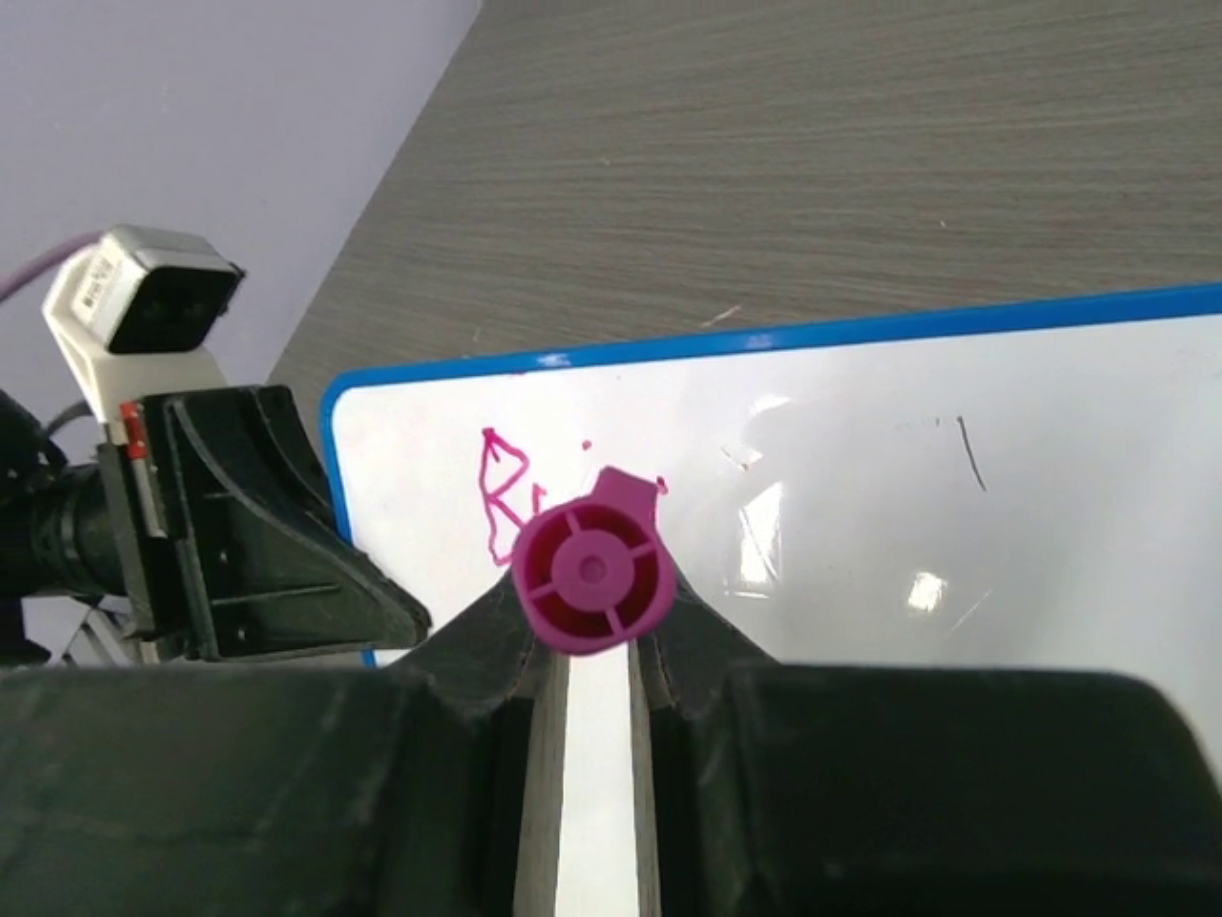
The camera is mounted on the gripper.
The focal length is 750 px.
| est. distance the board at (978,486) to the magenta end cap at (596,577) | 0.113 meters |
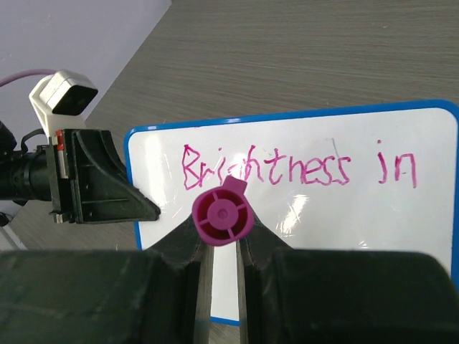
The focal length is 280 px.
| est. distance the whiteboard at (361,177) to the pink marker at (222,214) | 0.174 meters |
